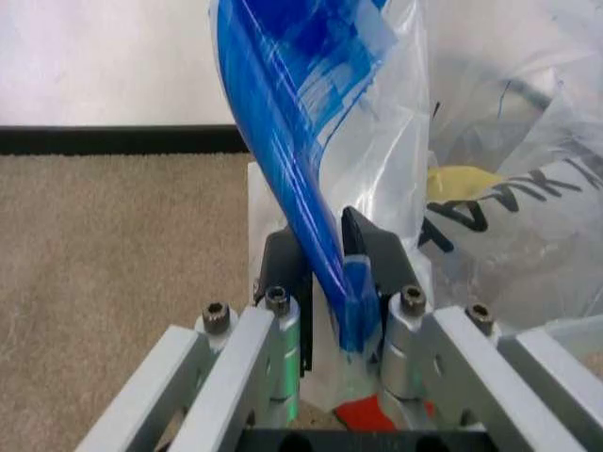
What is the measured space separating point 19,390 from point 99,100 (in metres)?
0.373

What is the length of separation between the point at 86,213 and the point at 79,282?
0.354 ft

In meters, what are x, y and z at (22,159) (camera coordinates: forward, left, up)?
(0.603, 0.553, 0.104)

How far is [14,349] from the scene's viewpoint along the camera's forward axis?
0.431m

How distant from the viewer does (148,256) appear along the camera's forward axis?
0.510 metres

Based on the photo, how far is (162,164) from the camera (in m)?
0.601

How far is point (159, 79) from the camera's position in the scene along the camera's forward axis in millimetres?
544

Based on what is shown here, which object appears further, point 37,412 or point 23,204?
point 23,204

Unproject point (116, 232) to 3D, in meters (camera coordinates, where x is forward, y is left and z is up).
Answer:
(0.527, 0.318, -0.004)

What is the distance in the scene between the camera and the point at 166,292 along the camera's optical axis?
1.601 ft

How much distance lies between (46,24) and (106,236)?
26.5 cm

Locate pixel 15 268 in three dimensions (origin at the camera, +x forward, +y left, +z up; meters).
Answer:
(0.489, 0.459, -0.048)

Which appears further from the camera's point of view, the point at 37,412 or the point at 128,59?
the point at 128,59

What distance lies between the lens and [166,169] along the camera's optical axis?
59.5 cm

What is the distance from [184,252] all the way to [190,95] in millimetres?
223

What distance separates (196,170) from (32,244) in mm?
282

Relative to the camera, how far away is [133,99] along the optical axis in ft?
1.851

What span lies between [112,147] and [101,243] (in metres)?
0.170

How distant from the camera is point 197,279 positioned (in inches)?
19.60

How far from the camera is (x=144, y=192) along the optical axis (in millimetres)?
570
